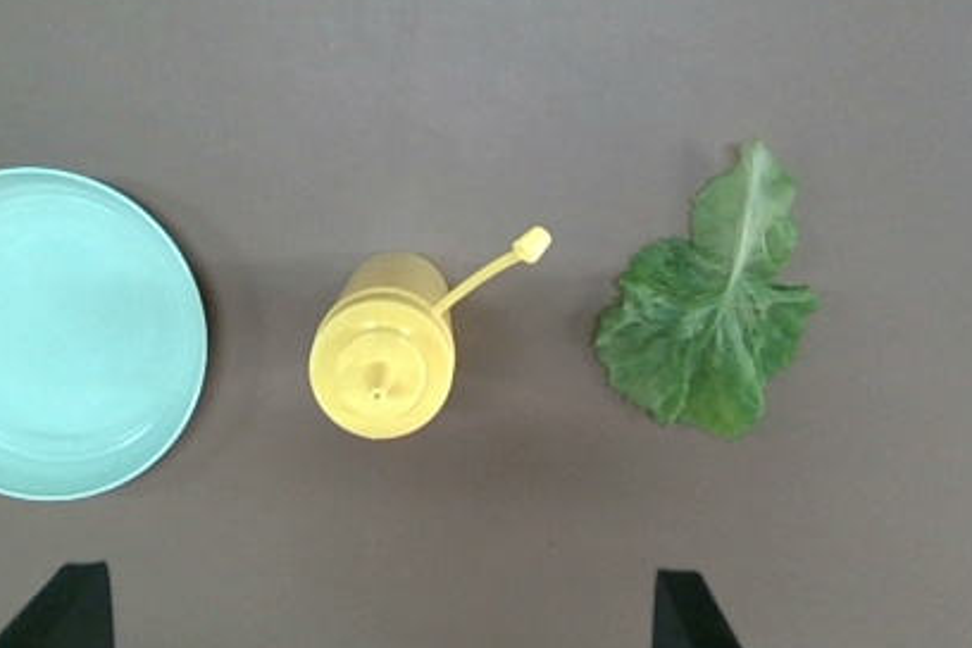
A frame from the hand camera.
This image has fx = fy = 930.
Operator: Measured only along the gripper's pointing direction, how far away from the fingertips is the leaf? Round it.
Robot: 15in or so.
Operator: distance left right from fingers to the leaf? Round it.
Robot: I'd say 6in to the right.
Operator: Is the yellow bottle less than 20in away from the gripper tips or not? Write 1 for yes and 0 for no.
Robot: 1
